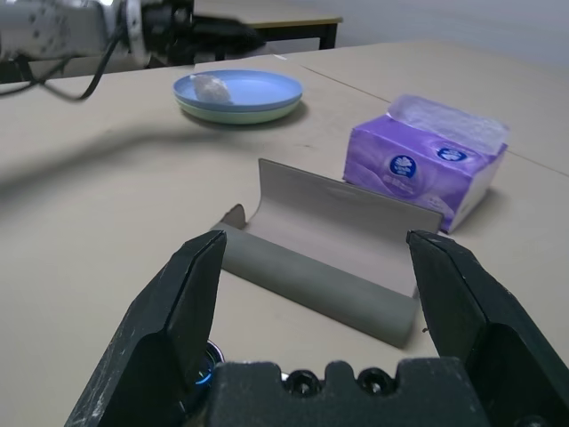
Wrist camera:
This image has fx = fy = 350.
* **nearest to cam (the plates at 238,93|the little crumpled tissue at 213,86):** The little crumpled tissue.
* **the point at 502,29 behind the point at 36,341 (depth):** 0.91 m.
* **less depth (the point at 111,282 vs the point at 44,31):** The point at 111,282.
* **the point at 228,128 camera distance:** 0.47 m.
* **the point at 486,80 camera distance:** 0.75 m.
